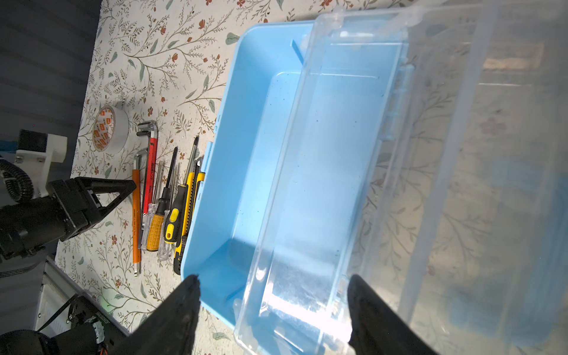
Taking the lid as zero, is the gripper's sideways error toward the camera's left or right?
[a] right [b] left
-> [b] left
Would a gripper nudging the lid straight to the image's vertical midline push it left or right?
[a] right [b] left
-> [b] left
